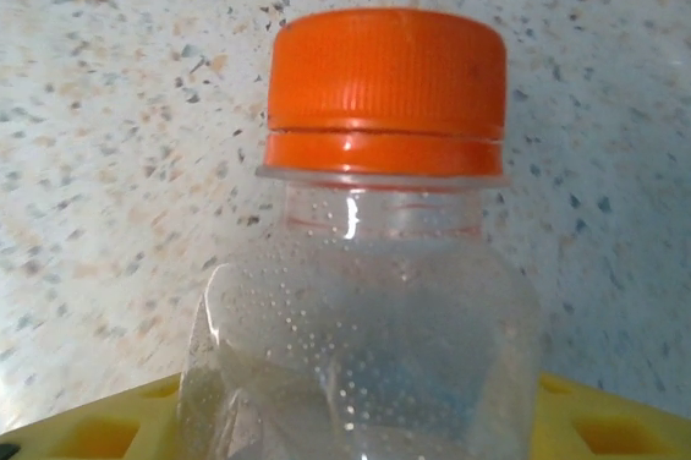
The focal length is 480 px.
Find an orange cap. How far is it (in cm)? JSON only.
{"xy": [383, 92], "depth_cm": 7.6}
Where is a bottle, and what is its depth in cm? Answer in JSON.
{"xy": [361, 368], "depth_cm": 7.0}
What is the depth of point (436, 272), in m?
0.087
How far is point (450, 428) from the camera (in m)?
0.067
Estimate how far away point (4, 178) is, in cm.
10.4
